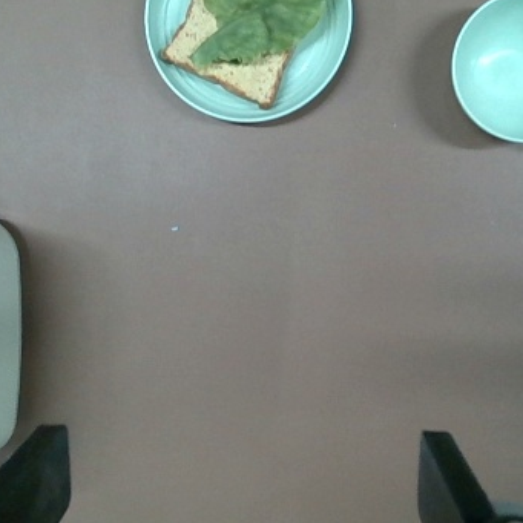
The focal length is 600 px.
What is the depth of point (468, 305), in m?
0.59
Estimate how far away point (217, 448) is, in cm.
61.4
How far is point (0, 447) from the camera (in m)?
0.59
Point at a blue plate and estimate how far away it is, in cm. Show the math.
Location: (319, 54)
Opposite edges: (144, 16), (351, 16)
Span in the image = 351 - 144 = 207 px
True span ≈ 20.0 cm
Distance = focal length * true span / span in the image = 600 * 20.0 / 207 = 58.0 cm
